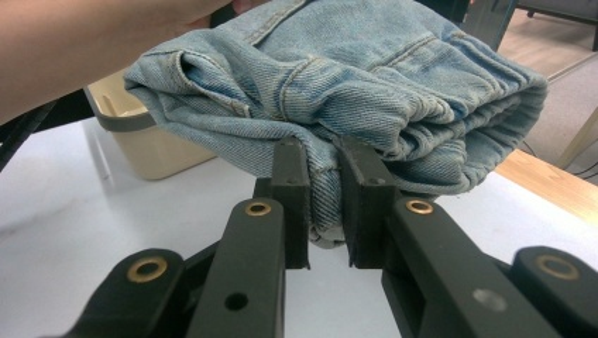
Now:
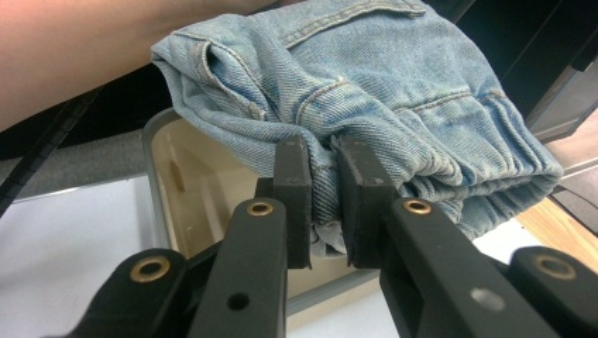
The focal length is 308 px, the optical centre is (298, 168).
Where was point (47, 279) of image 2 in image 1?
[28, 174]
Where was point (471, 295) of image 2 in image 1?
on the gripper
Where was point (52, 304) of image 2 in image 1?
[35, 183]
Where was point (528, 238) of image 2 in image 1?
hidden
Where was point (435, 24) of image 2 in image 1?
out of view
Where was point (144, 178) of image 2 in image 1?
[89, 119]
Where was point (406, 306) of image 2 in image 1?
on the gripper
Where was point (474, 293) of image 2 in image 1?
on the gripper
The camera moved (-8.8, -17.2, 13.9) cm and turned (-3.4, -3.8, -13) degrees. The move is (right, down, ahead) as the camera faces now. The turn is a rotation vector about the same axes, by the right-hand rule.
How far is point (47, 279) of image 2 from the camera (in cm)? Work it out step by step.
Match in image 1: (28, 174)
Lens distortion: small
Corrected for the turn = (28, 174) rotated by (3.4, 3.8, 13) degrees = (68, 100)
Shift in y = 100 − 279 = -179 px
Pixels from centre = 100 − 168 = -68 px
Depth = (focal length × move down − pixels from centre × move ahead) / shift = (308 × (-17.2) − (-68) × 13.9) / (-179) = (-5297.6 − (-945.2)) / (-179) = -4352.4 / (-179) = 24.3 cm
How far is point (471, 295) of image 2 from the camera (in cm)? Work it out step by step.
Match in image 1: it moves with the camera, so can't triangulate
Depth ≈ 5.0 cm
